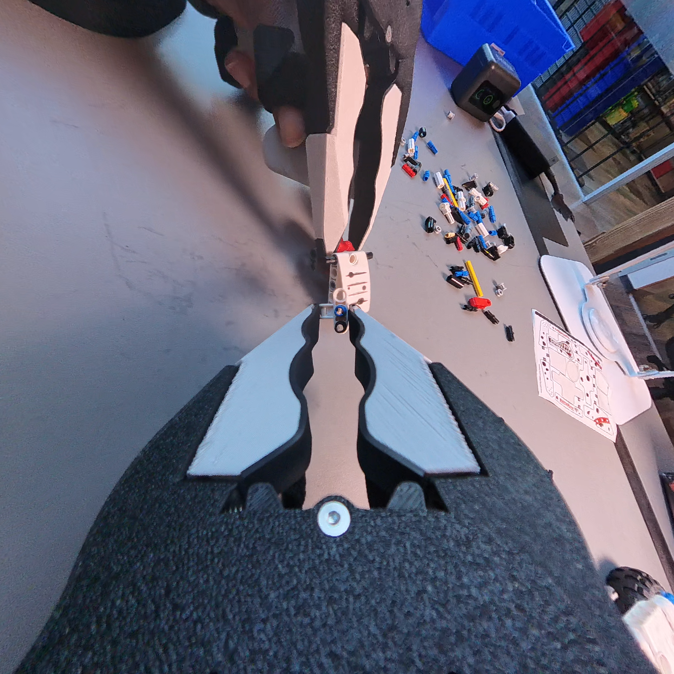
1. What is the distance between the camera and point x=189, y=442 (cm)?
About 7.0cm.
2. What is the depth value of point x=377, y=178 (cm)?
About 17.7cm.
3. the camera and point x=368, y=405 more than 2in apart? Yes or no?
Yes.
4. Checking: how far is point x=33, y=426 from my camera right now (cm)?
About 10.6cm.
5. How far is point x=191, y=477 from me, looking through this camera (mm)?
About 63mm.
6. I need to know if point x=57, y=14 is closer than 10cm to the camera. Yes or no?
No.
